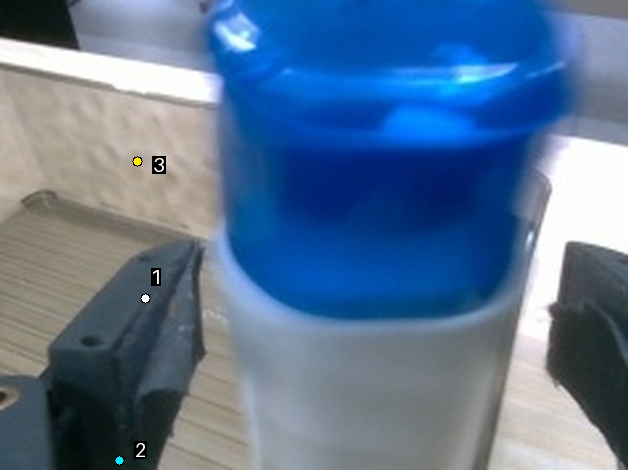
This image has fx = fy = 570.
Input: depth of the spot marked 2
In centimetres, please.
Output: 6.8cm
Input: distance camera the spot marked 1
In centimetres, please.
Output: 7.7cm
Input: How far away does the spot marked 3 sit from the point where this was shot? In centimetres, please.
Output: 27.3cm
